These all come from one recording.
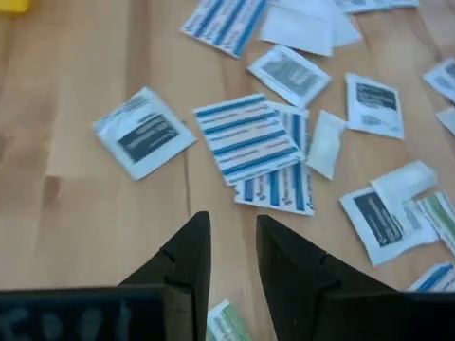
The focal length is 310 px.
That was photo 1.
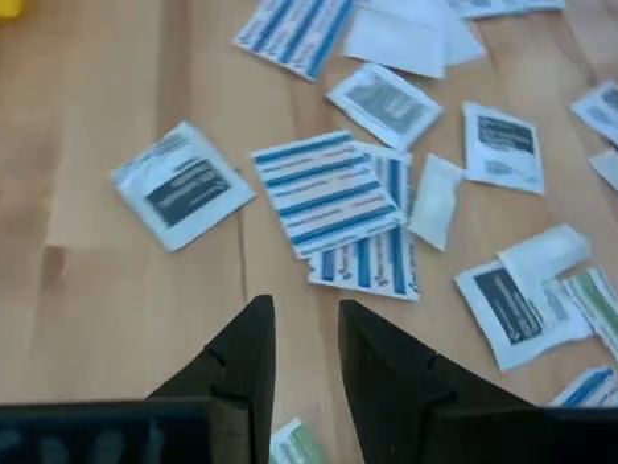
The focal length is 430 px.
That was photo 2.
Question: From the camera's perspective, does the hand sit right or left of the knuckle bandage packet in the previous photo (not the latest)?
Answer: Right.

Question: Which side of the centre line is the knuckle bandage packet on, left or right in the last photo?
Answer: Left.

